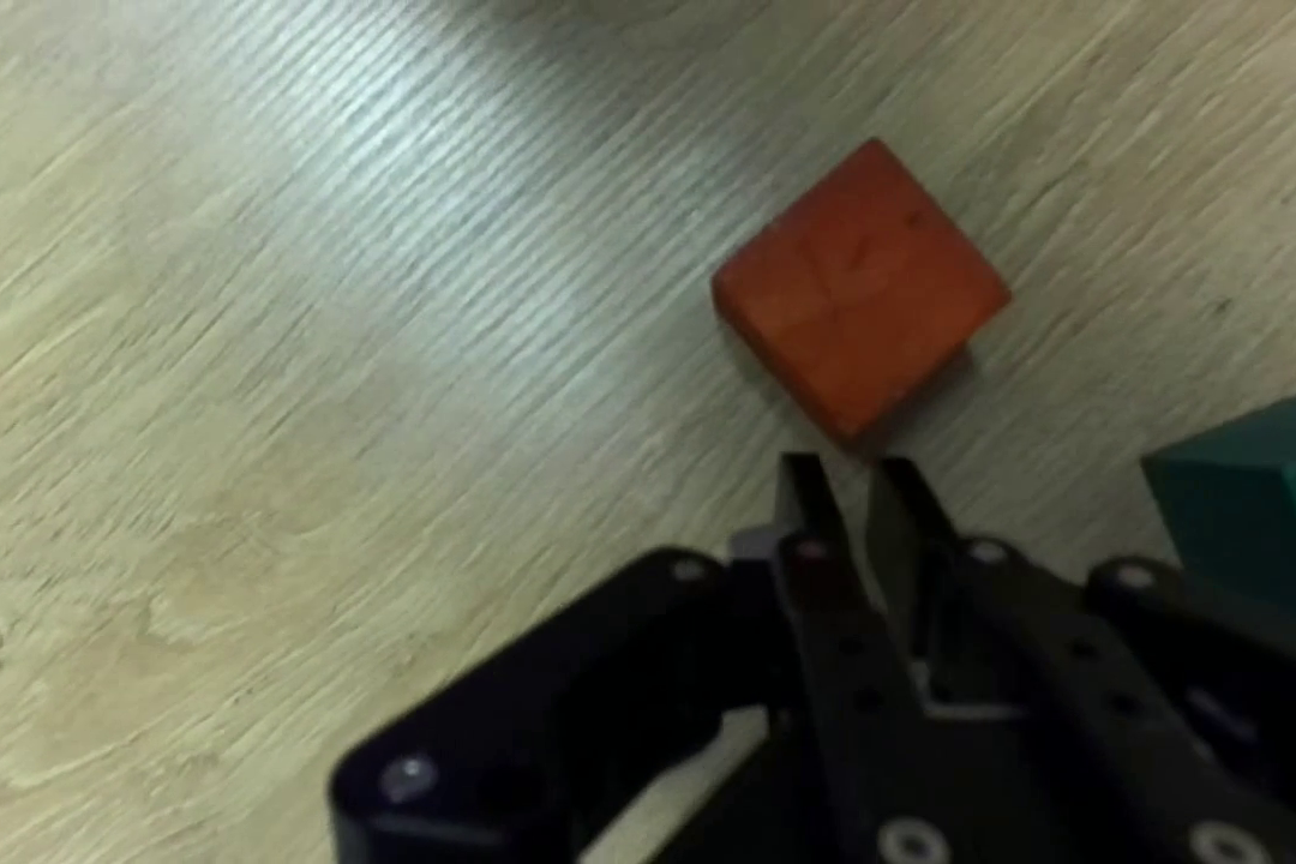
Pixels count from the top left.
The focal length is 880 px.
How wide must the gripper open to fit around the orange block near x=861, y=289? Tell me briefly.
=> Best guess: 4.1 cm.
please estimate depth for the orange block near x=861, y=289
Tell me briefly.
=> Estimated at 15.5 cm.
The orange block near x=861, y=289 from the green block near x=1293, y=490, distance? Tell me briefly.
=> Straight line: 7.6 cm.
